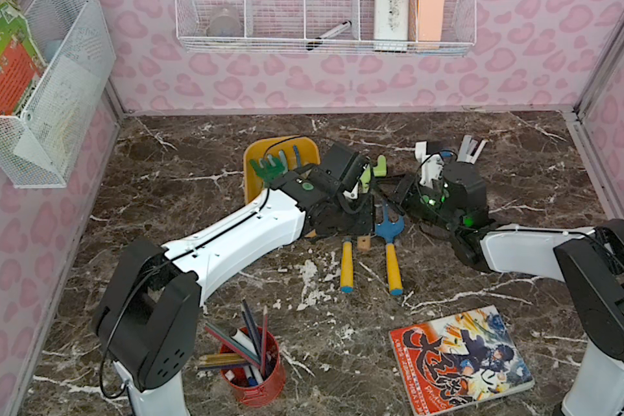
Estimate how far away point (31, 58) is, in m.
0.820
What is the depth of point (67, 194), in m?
1.058
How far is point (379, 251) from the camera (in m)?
0.985
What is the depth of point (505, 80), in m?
1.213
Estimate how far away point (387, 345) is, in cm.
86.5
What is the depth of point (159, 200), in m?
1.069
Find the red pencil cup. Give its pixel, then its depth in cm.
(250, 363), 79.3 cm
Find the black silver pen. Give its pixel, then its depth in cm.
(312, 45), 92.6 cm
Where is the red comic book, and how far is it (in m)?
(456, 360), 0.828 m
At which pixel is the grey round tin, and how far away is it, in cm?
(222, 24), 98.7 cm
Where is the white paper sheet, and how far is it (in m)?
(67, 88), 0.886 m
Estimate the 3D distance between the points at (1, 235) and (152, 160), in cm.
35.6
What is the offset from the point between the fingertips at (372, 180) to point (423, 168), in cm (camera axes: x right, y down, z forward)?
8.7, -2.4, -5.7
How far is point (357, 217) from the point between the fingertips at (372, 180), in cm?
15.3
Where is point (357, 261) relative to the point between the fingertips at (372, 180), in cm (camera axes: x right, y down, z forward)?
-2.5, 16.6, 4.6
